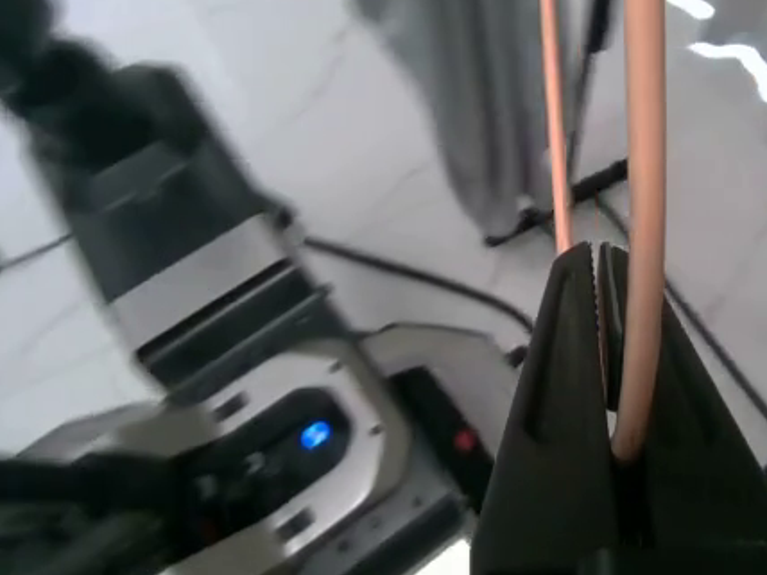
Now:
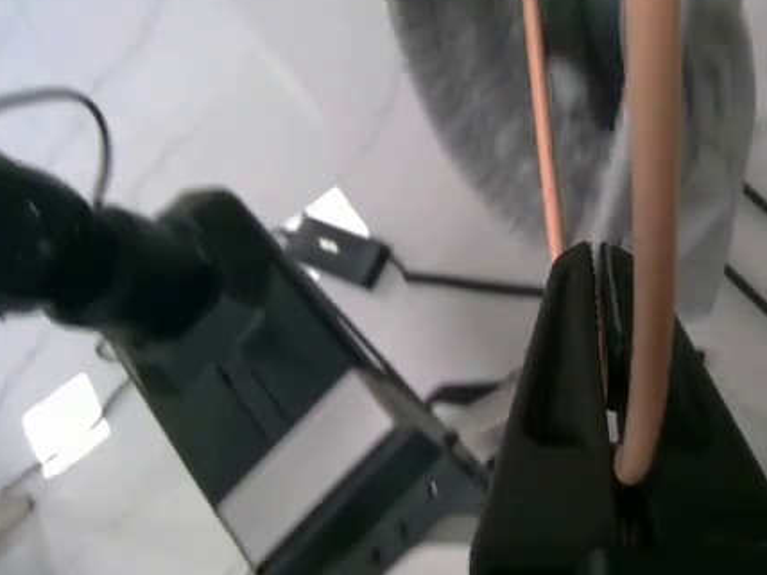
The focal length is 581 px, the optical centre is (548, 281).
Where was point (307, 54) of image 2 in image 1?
[252, 26]
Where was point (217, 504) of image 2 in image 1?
[110, 301]
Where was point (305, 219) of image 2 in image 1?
hidden
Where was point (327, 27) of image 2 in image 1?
[277, 8]
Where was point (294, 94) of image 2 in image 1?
[231, 57]
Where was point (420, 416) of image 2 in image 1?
[301, 265]
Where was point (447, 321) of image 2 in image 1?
[333, 288]
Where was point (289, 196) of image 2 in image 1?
hidden
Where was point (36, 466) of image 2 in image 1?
out of view
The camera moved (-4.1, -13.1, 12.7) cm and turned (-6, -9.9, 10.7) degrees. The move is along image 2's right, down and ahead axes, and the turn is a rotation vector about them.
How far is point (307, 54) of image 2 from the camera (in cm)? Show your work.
Match in image 1: (252, 26)
Lens distortion: small
Corrected for the turn = (252, 26) rotated by (6, 9.9, -10.7) degrees = (313, 23)
Shift in y = 23 - 54 = -31 px
Pixels from centre = 23 - 281 = -258 px
Depth = (focal length × move down - pixels from centre × move ahead) / shift = (581 × (-13.1) - (-258) × 12.7) / (-31) = (-7611.1 - (-3276.6)) / (-31) = -4334.5 / (-31) = 139.8 cm
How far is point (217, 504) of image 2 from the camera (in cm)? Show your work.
Match in image 1: (110, 301)
Lens distortion: too large to triangulate
Depth ≈ 40.1 cm
